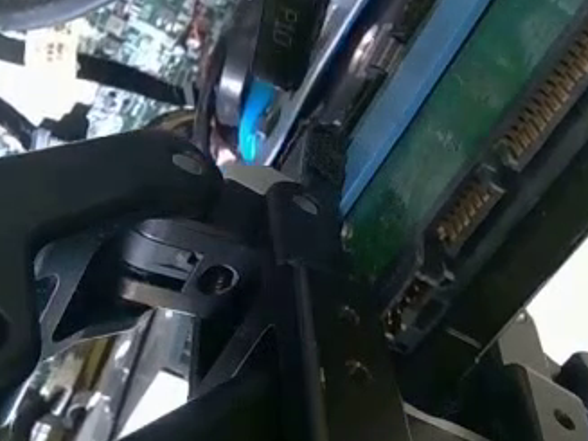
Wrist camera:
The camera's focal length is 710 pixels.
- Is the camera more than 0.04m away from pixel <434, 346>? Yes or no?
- yes
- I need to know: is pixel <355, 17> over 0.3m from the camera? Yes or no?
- no
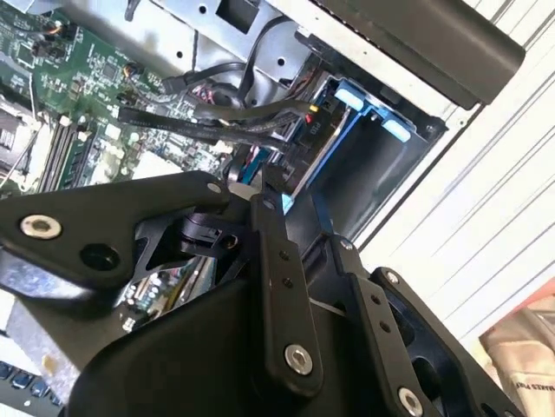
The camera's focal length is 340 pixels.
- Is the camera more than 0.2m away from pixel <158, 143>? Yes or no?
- yes
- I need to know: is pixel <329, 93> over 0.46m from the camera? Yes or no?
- no
